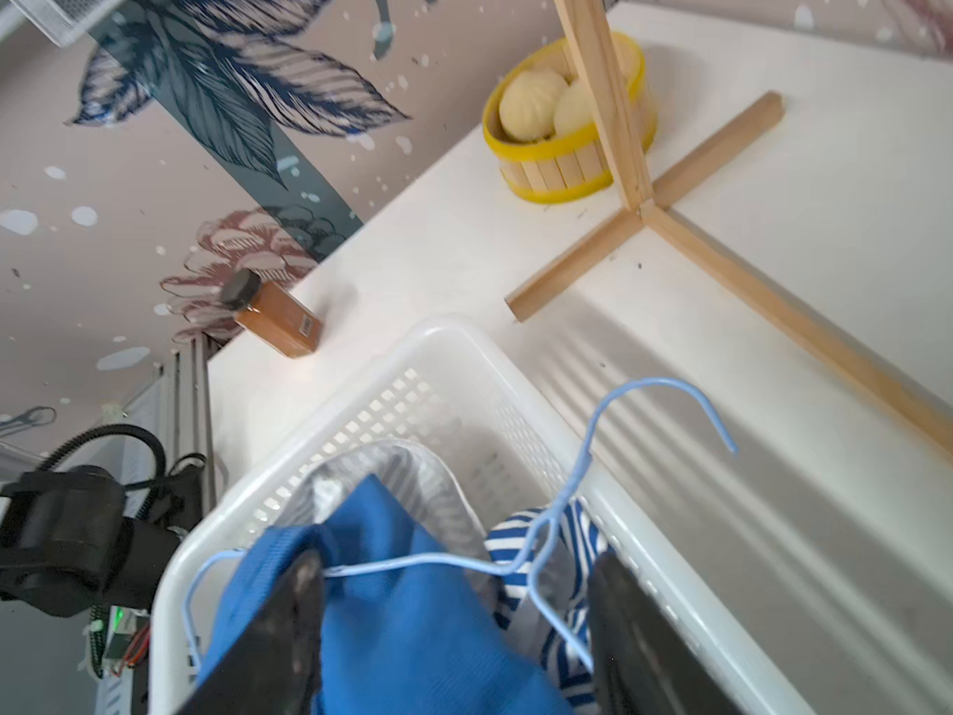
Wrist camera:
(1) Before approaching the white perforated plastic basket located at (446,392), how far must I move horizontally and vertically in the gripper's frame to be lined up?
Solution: 5 millimeters left, 114 millimeters down
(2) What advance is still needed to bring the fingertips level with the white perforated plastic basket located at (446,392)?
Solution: around 212 millimeters
